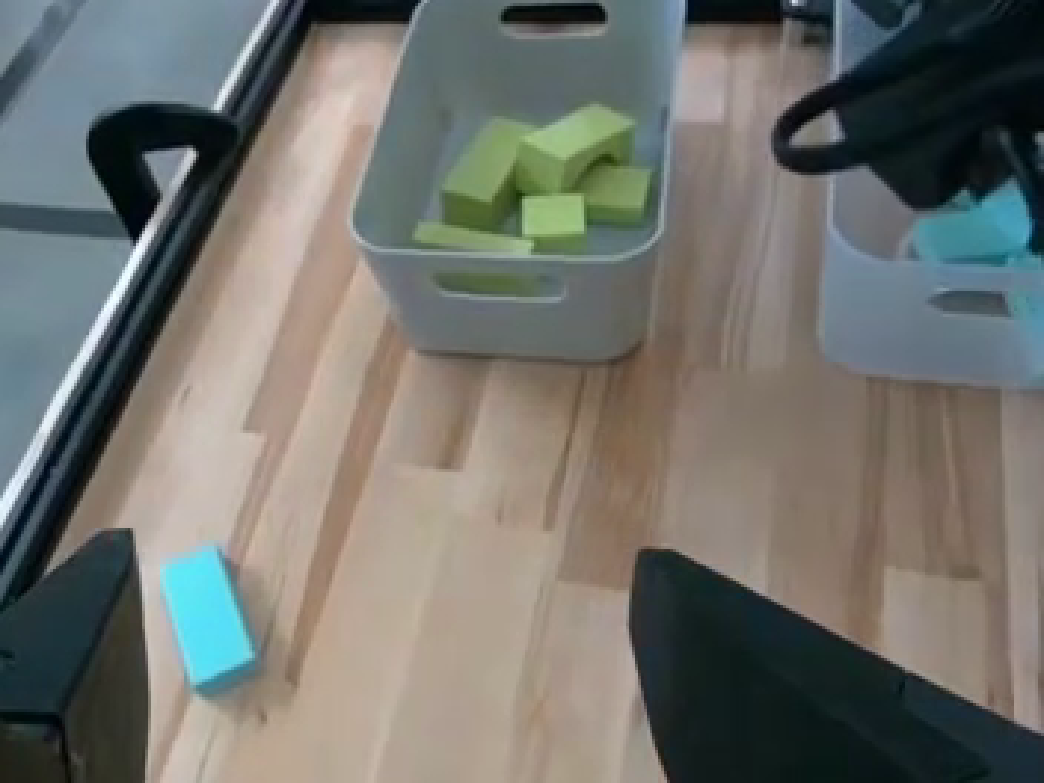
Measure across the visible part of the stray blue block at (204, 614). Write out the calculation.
Actual size ≈ 6.3 cm
Edges: (183, 556), (231, 687)
Size in pixels = √((231 − 183)² + (687 − 556)²) = 140 px
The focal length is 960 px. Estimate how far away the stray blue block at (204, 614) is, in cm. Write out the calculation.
Depth = focal length × actual size ÷ size in pixels = 960 × 6.3 ÷ 140 = 43.2 cm
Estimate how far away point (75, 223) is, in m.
1.945
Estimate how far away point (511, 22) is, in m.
0.557
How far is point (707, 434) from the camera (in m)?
0.427
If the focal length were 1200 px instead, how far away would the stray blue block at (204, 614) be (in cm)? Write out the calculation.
Depth = focal length × actual size ÷ size in pixels = 1200 × 6.3 ÷ 140 = 54.0 cm
